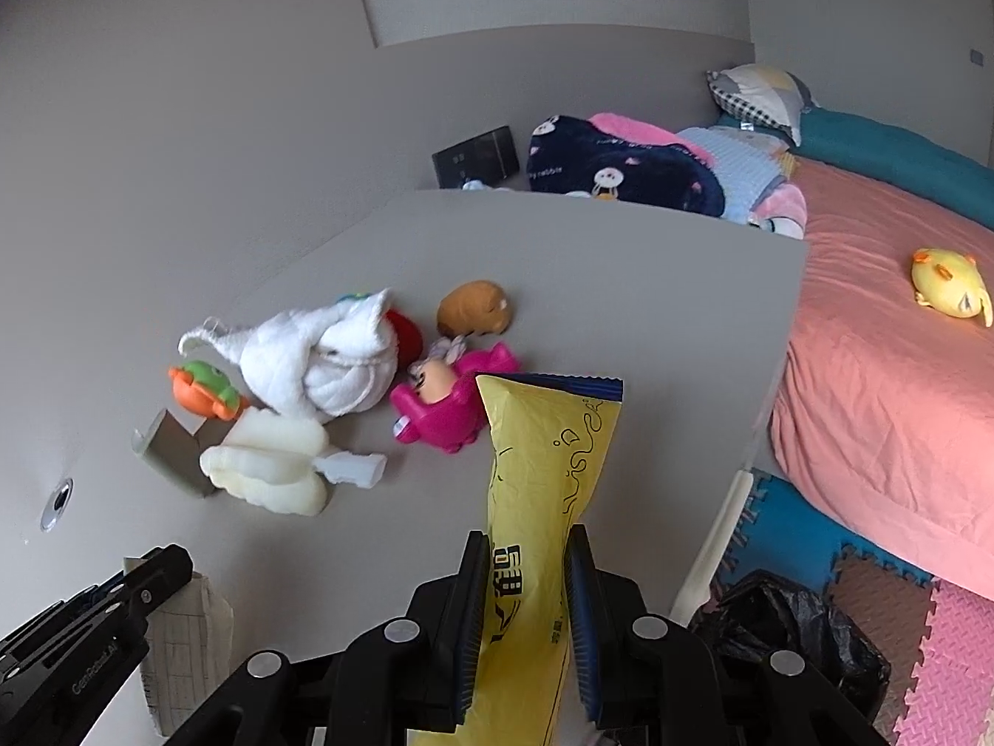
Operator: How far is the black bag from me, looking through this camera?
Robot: About 0.635 metres
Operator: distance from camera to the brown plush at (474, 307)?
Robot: About 0.261 metres
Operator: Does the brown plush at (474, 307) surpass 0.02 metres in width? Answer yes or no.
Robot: Yes
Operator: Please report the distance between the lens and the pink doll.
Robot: About 0.198 metres
